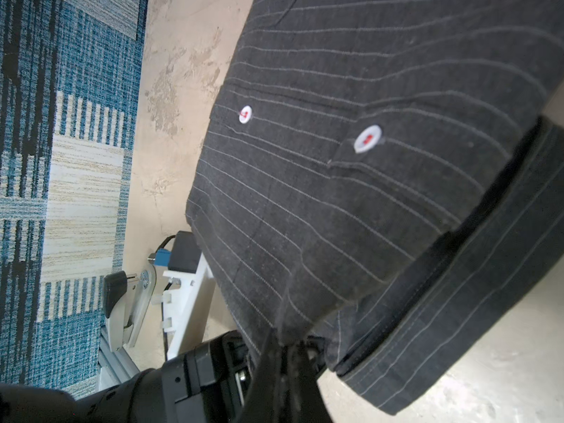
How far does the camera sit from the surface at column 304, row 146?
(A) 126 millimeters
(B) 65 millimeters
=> (A)
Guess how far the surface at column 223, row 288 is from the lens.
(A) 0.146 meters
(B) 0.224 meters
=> (A)
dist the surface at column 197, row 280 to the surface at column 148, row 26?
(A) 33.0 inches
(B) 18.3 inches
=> (B)
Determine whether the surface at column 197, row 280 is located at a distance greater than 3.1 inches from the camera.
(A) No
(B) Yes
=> (B)
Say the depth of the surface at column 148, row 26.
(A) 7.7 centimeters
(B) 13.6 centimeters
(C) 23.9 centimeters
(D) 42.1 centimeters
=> (D)
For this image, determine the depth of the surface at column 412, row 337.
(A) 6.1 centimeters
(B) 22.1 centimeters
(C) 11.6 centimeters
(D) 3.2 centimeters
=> (C)
